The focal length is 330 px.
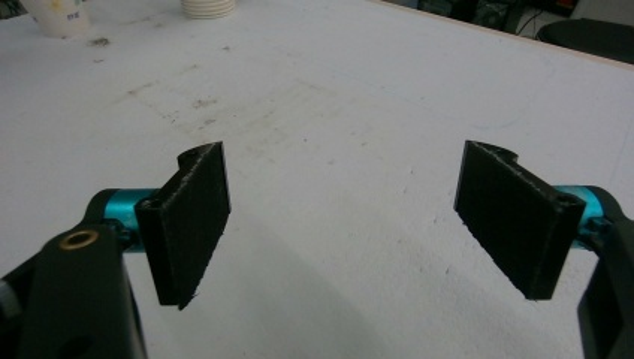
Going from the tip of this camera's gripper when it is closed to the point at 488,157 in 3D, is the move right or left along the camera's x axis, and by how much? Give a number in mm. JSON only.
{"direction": "right", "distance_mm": 40}

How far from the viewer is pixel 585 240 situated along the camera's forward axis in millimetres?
75

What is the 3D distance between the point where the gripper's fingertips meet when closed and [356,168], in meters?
0.116

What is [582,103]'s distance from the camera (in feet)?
0.925

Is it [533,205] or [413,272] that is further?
[413,272]

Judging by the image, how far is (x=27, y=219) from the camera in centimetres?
19.7

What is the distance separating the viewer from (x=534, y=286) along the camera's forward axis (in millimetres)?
76

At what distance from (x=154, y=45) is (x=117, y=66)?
5.7cm

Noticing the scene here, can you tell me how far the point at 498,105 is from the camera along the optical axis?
0.923 feet

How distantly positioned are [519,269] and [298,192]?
14.5 centimetres

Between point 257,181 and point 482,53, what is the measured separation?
0.295m

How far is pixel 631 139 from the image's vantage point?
0.247m

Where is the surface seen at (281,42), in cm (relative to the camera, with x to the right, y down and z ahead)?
(-4.1, -15.9, 37.9)

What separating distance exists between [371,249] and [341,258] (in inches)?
0.70

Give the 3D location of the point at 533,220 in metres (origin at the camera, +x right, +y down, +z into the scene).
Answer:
(0.050, 0.010, 0.075)

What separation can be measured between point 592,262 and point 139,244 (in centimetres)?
21.5

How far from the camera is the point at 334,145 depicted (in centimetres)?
24.4

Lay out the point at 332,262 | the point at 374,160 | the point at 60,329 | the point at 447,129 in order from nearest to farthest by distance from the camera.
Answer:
1. the point at 60,329
2. the point at 332,262
3. the point at 374,160
4. the point at 447,129

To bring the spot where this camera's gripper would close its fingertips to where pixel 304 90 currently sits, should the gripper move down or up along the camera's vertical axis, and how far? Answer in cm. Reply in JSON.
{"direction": "up", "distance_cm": 8.8}

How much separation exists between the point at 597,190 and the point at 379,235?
0.378 feet

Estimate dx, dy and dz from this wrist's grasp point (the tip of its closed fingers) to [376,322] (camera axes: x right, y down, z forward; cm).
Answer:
(1.9, 6.1, 3.9)

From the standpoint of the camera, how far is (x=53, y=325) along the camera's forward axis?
1.92 inches

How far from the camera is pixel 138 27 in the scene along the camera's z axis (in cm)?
41.7

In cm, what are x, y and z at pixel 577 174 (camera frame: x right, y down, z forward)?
(17.9, -0.3, 22.1)

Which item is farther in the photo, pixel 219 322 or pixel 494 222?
pixel 219 322

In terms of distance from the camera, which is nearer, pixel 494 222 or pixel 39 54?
pixel 494 222

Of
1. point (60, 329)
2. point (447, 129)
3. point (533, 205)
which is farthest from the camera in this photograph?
point (447, 129)
